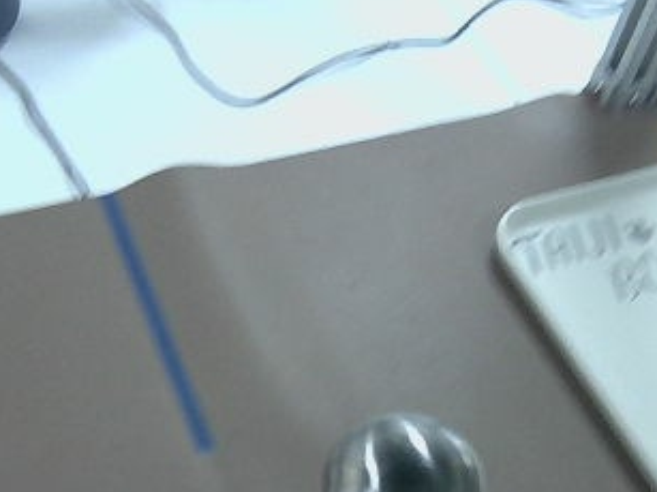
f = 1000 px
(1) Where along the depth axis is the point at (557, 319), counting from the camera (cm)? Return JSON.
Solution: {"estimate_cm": 57.4}
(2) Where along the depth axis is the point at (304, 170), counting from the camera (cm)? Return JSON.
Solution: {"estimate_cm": 63.1}
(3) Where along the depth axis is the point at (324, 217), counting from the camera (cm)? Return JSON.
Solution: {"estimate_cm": 60.7}
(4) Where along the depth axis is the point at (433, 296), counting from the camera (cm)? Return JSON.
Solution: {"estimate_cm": 57.7}
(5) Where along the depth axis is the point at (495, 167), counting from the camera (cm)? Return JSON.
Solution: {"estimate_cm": 65.4}
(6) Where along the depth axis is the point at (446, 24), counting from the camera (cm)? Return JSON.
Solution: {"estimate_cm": 93.4}
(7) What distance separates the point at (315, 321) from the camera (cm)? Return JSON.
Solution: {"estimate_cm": 55.3}
